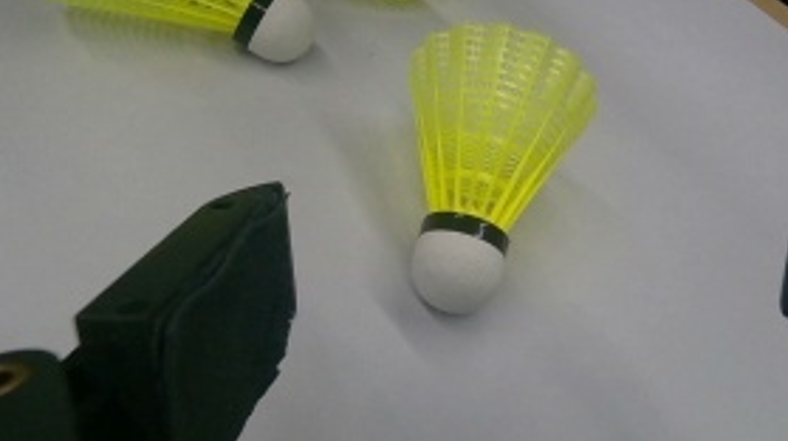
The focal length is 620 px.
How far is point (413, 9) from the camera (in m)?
0.29
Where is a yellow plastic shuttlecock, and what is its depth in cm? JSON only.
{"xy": [501, 83], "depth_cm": 18.6}
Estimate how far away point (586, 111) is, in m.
0.20
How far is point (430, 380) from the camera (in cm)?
16.6
